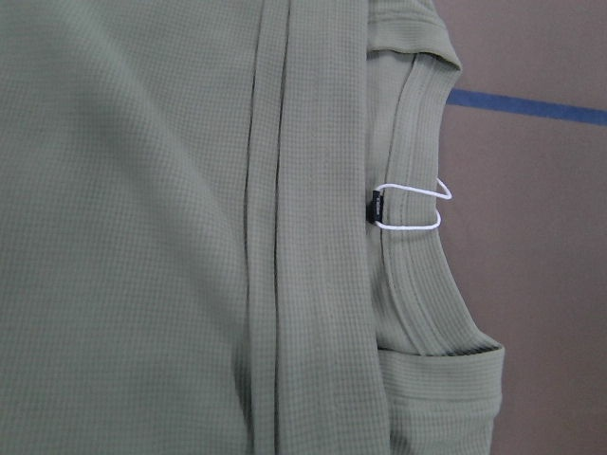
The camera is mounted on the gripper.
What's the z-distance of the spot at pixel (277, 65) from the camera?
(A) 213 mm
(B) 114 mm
A
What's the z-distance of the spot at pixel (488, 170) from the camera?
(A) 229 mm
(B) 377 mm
A
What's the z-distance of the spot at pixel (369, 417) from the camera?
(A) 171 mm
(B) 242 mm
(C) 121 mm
A
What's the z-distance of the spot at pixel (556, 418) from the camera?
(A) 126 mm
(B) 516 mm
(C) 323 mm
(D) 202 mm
D
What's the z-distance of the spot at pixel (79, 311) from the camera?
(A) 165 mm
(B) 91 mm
A
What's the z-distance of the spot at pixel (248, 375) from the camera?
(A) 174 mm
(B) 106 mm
A
